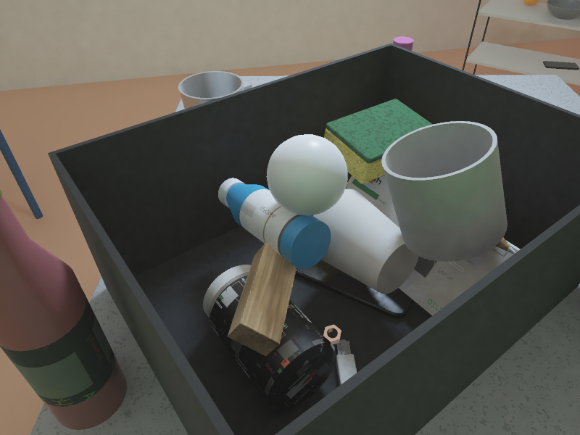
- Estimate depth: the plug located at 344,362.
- roughly 15.3 inches
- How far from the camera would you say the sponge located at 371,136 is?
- roughly 17.8 inches
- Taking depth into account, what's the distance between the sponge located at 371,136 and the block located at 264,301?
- roughly 8.3 inches
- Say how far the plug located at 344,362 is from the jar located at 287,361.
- roughly 3.1 inches
